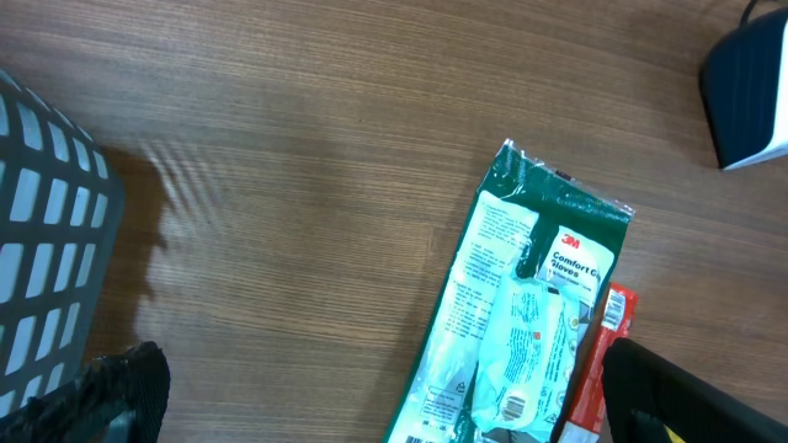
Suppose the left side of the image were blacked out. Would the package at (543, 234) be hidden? no
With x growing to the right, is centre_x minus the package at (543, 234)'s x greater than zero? no
